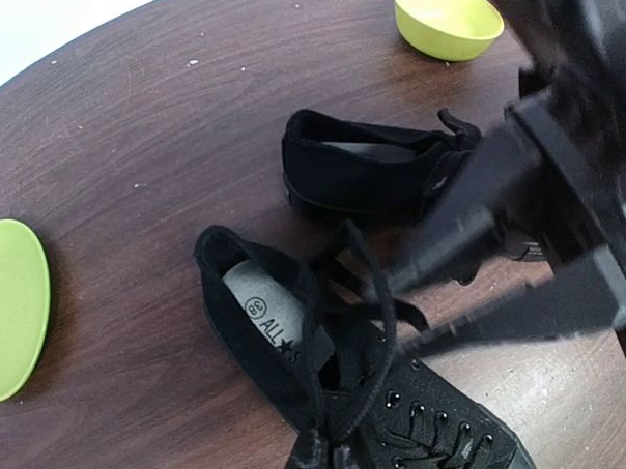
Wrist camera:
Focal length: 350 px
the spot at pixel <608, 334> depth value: 8.1 inches
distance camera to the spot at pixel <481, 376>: 7.9 inches
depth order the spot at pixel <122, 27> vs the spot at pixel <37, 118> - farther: the spot at pixel <122, 27>
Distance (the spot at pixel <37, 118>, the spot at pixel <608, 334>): 23.1 inches
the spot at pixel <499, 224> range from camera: 4.3 inches
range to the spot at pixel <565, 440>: 7.0 inches
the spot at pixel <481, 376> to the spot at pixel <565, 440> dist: 3.8 inches
